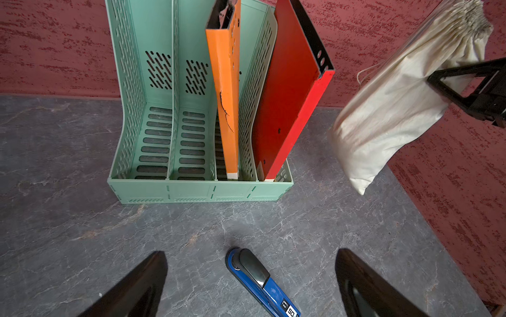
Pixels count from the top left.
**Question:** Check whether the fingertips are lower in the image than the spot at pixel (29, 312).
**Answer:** No.

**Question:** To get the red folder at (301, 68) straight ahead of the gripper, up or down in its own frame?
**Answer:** Up.

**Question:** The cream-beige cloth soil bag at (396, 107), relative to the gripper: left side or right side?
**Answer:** Right.

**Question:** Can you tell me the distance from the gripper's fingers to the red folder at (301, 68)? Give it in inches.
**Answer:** About 7.6in.

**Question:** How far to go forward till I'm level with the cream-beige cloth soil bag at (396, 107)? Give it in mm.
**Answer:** About 248mm.

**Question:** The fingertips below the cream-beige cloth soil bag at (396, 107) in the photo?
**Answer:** Yes.

